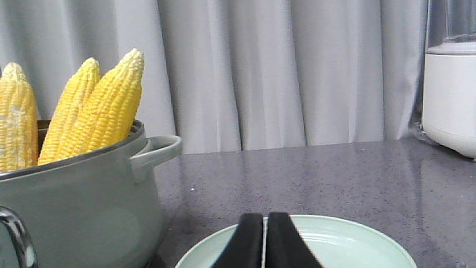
Tell me the name of whichever is farther from the gripper's fingertips, the cream plate at pixel <364, 260> or the corn.
=> corn
Suppose the pot at pixel <81, 215> doesn't move. Would the gripper need to move left to come in line with it? True or false?
=> true
If you start at the pot at pixel <81, 215> and move toward the corn in the picture, do you go down or up?
=> up
